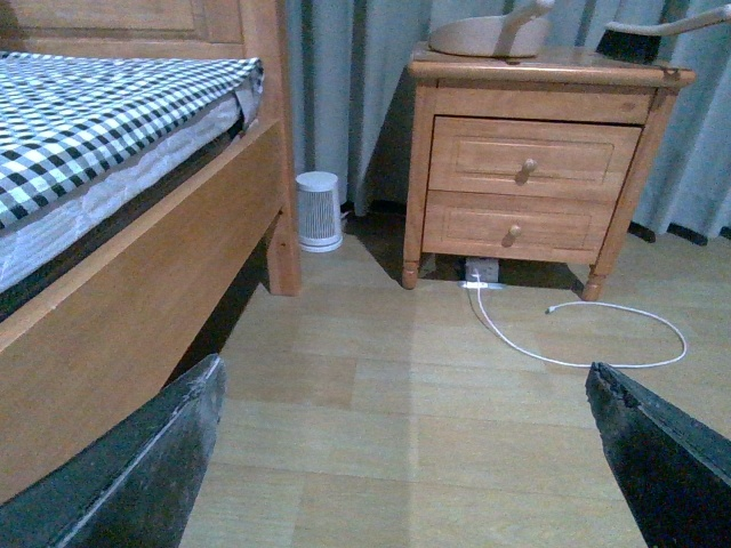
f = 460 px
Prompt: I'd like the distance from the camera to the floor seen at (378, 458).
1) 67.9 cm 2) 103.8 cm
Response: 1)

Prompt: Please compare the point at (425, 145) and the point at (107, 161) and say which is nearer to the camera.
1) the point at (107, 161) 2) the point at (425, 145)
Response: 1)

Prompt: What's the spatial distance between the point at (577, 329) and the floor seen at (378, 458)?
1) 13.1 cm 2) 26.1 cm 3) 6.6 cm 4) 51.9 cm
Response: 4)

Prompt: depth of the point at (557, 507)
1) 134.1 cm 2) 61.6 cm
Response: 2)

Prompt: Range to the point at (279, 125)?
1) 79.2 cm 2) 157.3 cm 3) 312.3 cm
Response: 1)

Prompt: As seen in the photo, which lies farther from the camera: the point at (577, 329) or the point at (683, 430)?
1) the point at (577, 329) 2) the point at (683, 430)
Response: 1)

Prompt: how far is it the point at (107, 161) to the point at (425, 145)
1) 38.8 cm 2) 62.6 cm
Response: 2)

